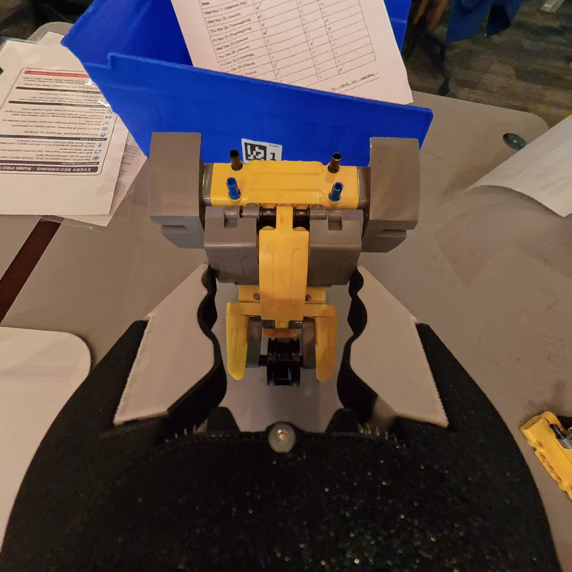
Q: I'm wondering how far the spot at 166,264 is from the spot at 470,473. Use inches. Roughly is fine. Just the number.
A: 9
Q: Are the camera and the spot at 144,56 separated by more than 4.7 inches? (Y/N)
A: Y
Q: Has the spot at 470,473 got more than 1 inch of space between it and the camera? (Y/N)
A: Y
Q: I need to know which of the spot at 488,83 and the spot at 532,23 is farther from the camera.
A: spot at 532,23
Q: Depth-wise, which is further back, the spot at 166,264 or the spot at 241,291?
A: spot at 166,264
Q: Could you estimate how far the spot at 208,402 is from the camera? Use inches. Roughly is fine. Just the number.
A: 3
